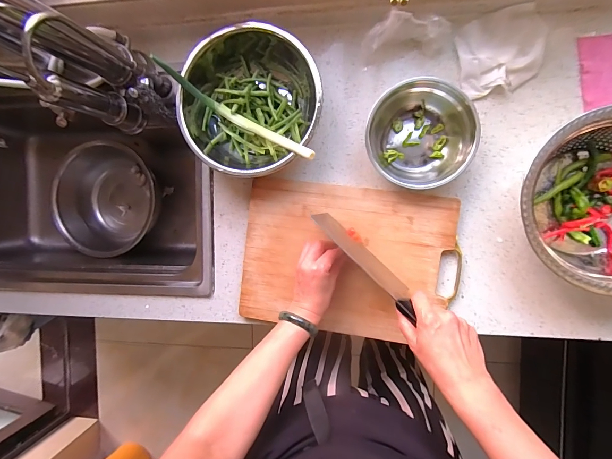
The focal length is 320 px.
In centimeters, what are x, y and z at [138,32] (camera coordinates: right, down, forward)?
(-31.4, -37.0, 59.4)

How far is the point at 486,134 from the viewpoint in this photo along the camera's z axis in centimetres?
52.9

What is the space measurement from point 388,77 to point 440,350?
446mm

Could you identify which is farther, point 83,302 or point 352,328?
point 83,302

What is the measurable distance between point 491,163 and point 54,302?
2.821 feet

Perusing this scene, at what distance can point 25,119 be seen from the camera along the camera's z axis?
2.695 ft

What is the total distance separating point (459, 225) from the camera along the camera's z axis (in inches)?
21.24

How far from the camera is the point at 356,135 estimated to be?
1.855ft

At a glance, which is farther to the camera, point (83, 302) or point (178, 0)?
point (83, 302)

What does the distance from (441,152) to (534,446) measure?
0.408m

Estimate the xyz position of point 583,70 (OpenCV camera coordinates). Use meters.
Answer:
(0.440, -0.251, 0.502)

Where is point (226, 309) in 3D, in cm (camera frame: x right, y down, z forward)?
(-15.1, 15.3, 60.0)

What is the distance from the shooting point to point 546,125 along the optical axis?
0.518 meters

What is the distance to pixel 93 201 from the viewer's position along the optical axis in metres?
0.833

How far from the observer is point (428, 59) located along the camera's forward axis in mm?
534

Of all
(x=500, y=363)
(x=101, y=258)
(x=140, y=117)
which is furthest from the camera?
(x=500, y=363)

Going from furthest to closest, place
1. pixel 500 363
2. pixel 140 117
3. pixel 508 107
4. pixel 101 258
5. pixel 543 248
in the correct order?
pixel 500 363 → pixel 101 258 → pixel 140 117 → pixel 508 107 → pixel 543 248

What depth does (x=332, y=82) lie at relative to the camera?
0.555m

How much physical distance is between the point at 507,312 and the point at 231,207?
1.694 feet

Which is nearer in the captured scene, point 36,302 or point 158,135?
point 36,302

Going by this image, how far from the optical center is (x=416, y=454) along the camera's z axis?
38.2 centimetres

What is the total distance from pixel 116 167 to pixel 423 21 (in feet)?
2.472

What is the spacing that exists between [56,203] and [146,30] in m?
0.489
